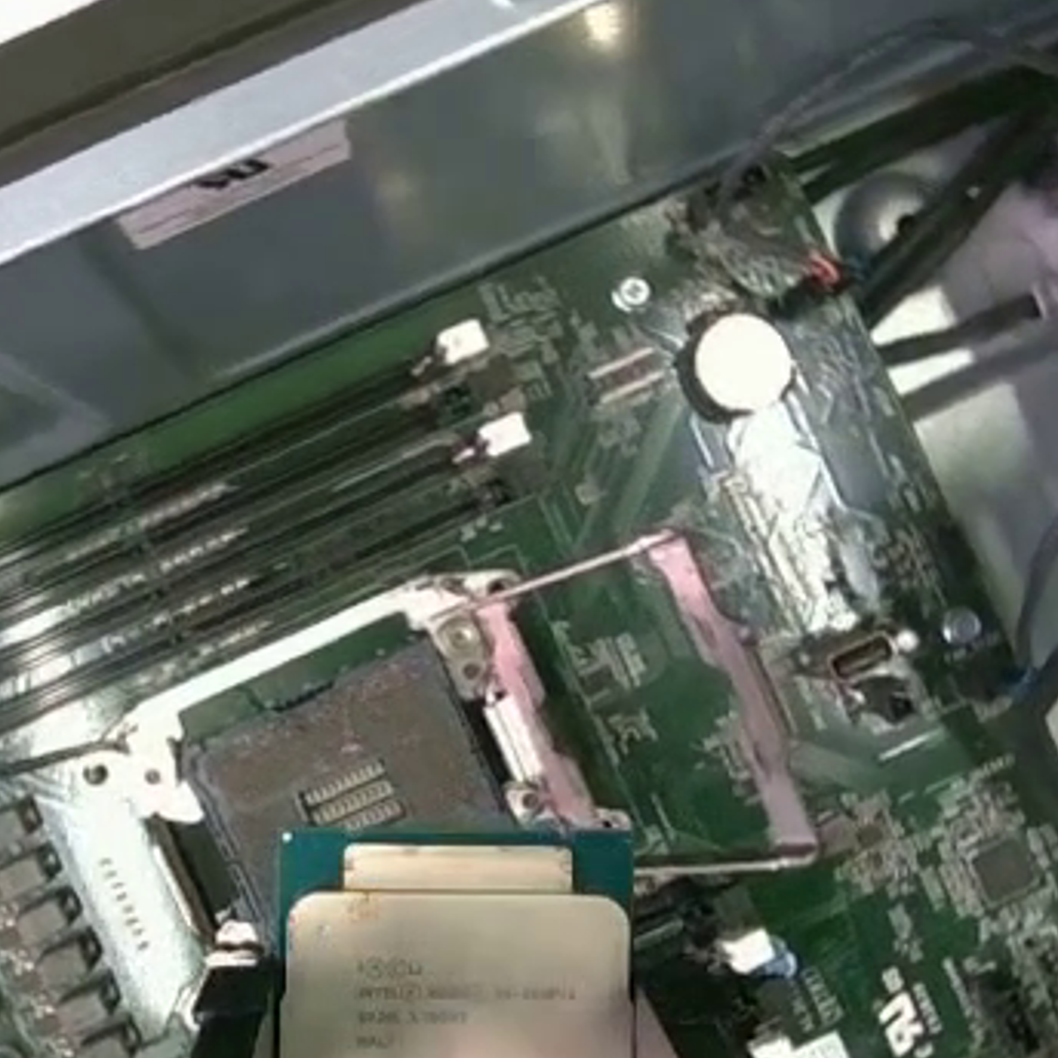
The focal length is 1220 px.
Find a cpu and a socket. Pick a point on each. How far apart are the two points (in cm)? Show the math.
Cpu: pixel (456, 1041), depth ≈ 14.4 cm
Socket: pixel (342, 764), depth ≈ 25.8 cm
Difference across the image ≈ 2.2 cm
Depth difference = 25.8 - 14.4 = 11.4 cm
Distance = √(difference across the image² + depth difference²) = √(2.2² + 11.4²) = 11.6 cm
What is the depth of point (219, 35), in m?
0.112
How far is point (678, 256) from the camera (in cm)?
26.4
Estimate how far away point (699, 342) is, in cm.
25.9
